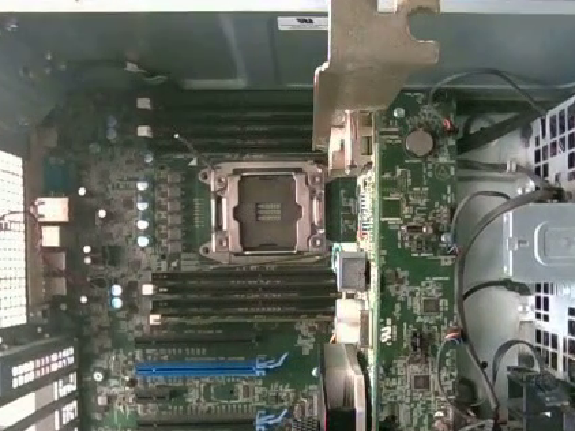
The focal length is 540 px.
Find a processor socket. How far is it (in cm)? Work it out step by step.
Pixel: (267, 202)
Edge pixels: (212, 212), (324, 210)
Size in the image = sqrt((324 - 212)**2 + (212 - 210)**2) = 112 px
Real size ~ 8.3 cm
Depth = focal length * real size / size in the image = 540 * 8.3 / 112 = 40.0 cm
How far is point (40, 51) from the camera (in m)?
0.316
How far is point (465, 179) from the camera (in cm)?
41.9
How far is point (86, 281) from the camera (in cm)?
39.5
